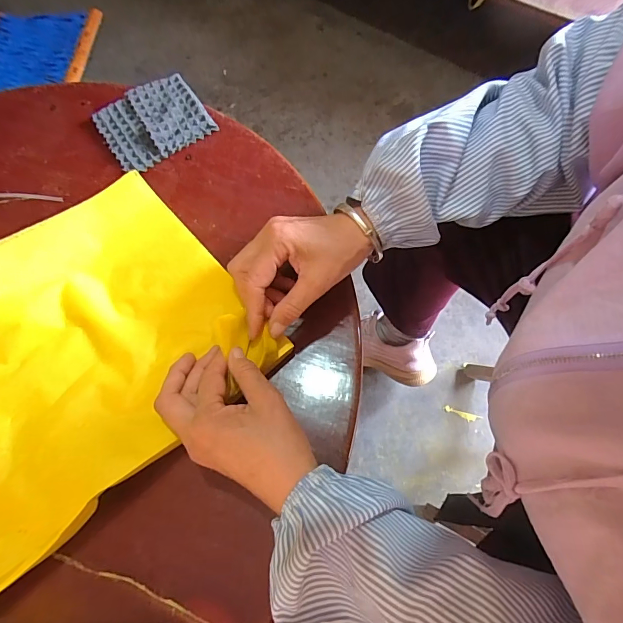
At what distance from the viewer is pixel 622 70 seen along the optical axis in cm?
25.0

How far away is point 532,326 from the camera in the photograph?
0.778 feet

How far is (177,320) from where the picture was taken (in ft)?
1.21

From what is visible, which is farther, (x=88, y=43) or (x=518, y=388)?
(x=88, y=43)

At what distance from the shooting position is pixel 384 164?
1.030ft

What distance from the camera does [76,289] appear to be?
37.6cm

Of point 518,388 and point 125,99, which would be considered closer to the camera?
point 518,388

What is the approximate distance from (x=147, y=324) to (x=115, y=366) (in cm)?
4.6

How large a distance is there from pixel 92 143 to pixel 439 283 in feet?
1.66

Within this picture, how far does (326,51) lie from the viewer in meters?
1.33

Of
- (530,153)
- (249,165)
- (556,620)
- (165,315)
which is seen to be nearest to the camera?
(556,620)

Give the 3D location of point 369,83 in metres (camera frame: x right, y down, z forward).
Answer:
(0.187, -0.737, 1.259)

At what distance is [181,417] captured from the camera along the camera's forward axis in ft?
0.98

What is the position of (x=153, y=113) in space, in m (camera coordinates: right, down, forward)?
(-0.201, -0.252, 0.495)

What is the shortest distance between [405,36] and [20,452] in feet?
5.17

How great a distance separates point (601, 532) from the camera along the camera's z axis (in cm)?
17.2

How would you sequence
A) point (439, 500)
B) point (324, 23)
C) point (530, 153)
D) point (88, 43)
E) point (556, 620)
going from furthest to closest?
point (324, 23) → point (88, 43) → point (439, 500) → point (530, 153) → point (556, 620)

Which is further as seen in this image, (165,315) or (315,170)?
(315,170)

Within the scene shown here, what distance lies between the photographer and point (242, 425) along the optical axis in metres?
0.27

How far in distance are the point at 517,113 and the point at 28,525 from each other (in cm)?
49.7

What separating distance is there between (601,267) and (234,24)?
1.67 metres

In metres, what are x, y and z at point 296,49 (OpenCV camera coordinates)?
(-0.053, -0.893, 1.326)

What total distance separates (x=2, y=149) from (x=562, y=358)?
0.64 meters
